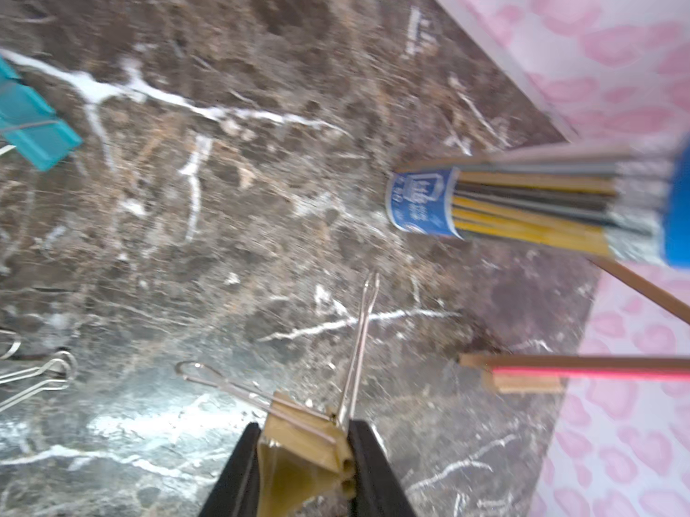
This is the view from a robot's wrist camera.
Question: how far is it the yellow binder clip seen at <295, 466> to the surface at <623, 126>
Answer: roughly 651 mm

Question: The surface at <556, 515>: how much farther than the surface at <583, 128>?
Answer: Just about 194 mm.

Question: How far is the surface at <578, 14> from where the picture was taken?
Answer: I'd estimate 357 mm.

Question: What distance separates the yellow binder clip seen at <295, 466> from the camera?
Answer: I'd estimate 78 mm.

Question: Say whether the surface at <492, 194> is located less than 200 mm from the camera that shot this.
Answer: no

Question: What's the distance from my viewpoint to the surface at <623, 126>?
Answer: Maybe 519 mm.

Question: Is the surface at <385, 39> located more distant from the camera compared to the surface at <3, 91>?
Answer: yes

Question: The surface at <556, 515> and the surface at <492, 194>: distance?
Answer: roughly 833 mm

